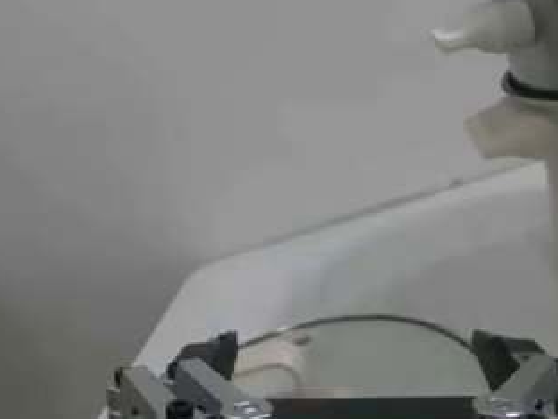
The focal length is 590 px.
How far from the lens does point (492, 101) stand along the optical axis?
0.629 m

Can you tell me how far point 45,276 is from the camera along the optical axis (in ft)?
2.525

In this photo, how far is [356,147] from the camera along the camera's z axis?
0.666m

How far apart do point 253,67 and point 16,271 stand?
40.2cm

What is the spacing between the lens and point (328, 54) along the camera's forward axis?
0.636 metres

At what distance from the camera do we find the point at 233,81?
25.93 inches

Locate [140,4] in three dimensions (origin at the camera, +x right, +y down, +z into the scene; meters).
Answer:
(-0.148, -0.219, 0.643)

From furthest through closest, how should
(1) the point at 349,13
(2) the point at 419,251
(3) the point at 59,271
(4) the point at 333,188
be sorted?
(3) the point at 59,271 → (4) the point at 333,188 → (1) the point at 349,13 → (2) the point at 419,251

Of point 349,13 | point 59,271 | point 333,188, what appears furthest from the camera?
point 59,271

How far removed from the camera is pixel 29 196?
73.4 centimetres

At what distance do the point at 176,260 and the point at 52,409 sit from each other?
11.86 inches

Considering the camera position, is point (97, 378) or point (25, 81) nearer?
point (25, 81)

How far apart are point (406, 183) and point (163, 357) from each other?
33.0cm

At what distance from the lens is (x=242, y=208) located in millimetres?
707

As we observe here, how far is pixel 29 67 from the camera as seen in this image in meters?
0.681

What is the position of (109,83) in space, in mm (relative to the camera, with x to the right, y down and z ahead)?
(-189, -141, 676)

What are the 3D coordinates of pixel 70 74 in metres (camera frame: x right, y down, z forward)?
(-0.232, -0.151, 0.678)

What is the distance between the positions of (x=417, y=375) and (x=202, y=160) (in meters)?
0.405

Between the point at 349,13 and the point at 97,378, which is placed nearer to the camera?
the point at 349,13

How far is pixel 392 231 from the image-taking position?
60.9 cm

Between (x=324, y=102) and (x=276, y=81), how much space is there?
58mm

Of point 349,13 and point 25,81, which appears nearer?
point 349,13

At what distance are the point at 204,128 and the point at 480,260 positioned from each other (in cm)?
34.9
